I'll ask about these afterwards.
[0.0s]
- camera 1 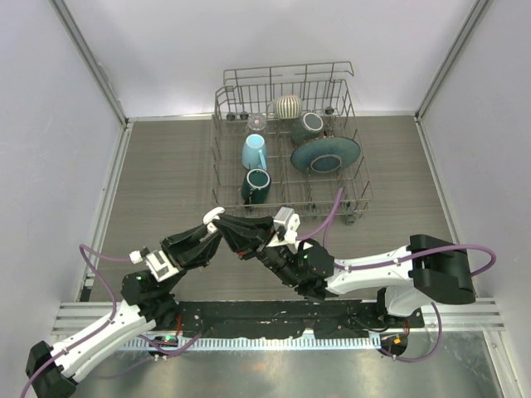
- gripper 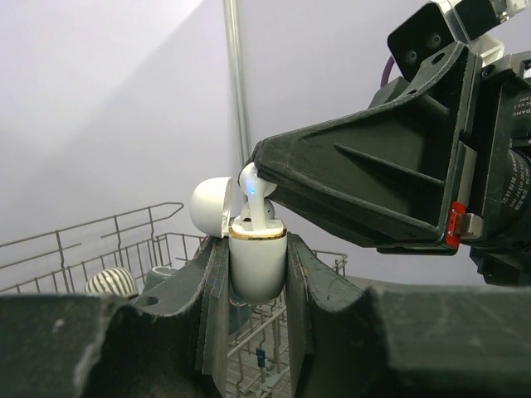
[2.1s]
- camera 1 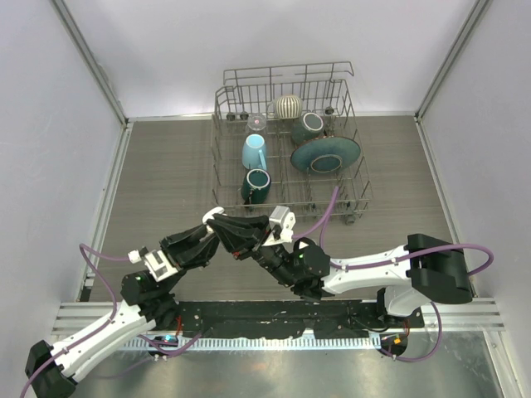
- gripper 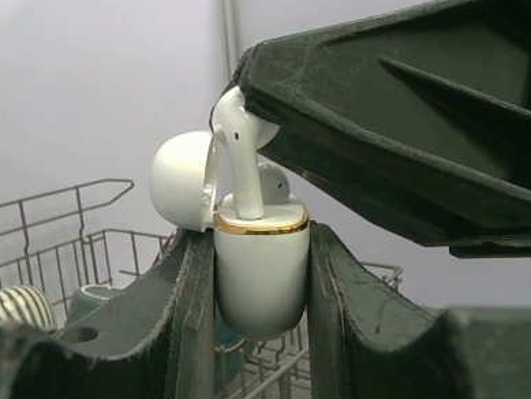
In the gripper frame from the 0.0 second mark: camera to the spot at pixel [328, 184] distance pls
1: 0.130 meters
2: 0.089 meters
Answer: 1
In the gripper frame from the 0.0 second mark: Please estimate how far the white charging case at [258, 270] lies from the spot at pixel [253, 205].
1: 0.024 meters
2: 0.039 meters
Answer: 1
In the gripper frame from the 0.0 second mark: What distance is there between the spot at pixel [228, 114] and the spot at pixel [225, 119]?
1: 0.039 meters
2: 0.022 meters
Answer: 2
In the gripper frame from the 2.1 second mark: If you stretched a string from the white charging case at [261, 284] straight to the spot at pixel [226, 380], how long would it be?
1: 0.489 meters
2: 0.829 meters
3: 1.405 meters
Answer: 1
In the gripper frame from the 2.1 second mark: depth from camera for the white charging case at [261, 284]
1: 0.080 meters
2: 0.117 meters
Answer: 2
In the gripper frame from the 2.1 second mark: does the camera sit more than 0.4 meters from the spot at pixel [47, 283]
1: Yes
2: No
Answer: 1
